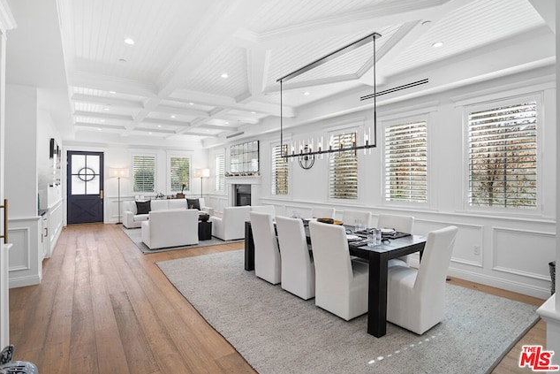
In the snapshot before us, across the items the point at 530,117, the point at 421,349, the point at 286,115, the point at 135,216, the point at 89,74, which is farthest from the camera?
the point at 135,216

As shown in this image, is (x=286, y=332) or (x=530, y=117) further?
(x=530, y=117)

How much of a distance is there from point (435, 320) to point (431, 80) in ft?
10.1

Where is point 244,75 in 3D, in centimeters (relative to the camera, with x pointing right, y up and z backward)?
(-53, 166, -453)

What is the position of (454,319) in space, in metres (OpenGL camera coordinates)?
(1.68, -1.27, -2.92)

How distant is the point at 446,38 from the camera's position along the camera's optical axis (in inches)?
134

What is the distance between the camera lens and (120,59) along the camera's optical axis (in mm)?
4009

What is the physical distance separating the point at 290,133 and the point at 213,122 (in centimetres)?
246

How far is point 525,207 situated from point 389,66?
2452mm

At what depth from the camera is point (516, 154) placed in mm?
3635

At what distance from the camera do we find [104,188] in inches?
379

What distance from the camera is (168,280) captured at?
13.3 feet

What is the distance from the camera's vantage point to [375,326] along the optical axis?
101 inches

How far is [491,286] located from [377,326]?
227 cm

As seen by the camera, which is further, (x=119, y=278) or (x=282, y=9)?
(x=119, y=278)

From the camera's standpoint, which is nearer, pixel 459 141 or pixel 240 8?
pixel 240 8

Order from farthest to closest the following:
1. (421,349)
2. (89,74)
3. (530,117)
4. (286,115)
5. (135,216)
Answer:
1. (135,216)
2. (286,115)
3. (89,74)
4. (530,117)
5. (421,349)

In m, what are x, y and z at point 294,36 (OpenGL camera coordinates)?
(0.15, 1.54, -3.11)

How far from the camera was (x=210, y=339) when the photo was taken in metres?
2.56

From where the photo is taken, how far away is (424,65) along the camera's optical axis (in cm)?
420

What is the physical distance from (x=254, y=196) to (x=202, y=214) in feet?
5.60

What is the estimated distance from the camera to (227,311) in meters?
3.09

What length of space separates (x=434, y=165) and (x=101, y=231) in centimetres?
799
